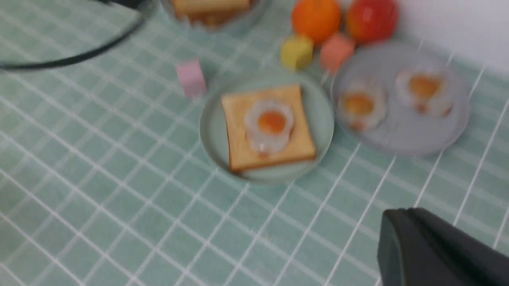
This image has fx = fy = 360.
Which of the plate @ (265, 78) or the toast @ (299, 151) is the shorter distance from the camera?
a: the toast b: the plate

a: the toast

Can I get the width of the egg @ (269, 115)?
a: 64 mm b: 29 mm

a: 64 mm

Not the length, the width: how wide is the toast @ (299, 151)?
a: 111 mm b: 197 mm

a: 111 mm

